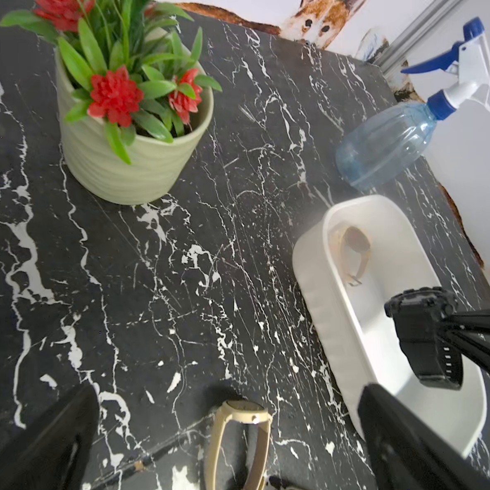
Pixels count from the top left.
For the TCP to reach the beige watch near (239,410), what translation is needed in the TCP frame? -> Right by 0.7cm / down by 11.3cm / forward by 7.1cm.
